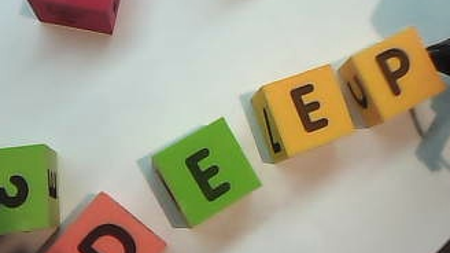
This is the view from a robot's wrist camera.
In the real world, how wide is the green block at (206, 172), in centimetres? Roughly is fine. ~5 cm
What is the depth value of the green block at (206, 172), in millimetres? ~386 mm
